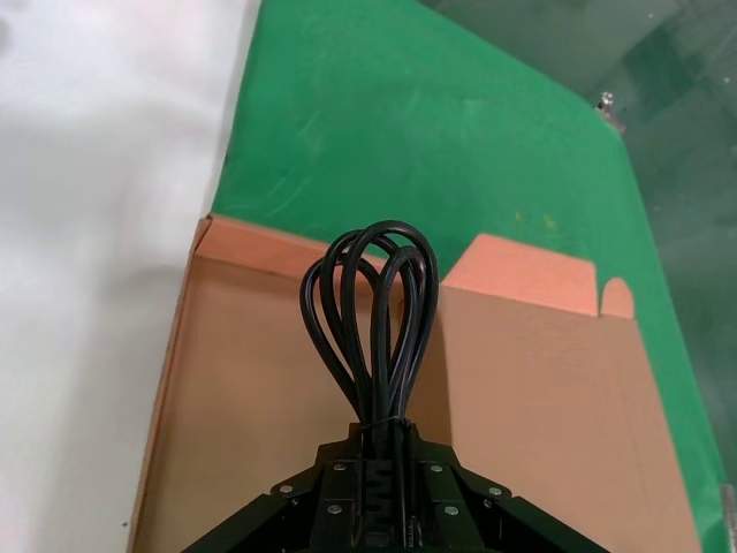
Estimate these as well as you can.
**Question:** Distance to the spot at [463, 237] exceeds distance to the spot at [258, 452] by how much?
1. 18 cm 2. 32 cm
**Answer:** 1

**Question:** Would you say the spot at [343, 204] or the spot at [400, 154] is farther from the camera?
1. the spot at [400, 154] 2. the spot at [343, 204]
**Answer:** 1

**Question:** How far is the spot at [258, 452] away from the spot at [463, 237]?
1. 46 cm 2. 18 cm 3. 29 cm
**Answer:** 3

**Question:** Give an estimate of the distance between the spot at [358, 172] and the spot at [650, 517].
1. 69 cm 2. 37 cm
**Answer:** 2

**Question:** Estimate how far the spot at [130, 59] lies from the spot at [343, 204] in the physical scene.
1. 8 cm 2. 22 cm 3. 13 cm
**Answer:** 2

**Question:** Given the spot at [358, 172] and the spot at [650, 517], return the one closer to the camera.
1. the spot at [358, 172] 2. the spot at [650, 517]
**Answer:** 2

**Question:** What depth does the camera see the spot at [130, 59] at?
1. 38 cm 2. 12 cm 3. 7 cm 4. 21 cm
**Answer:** 1

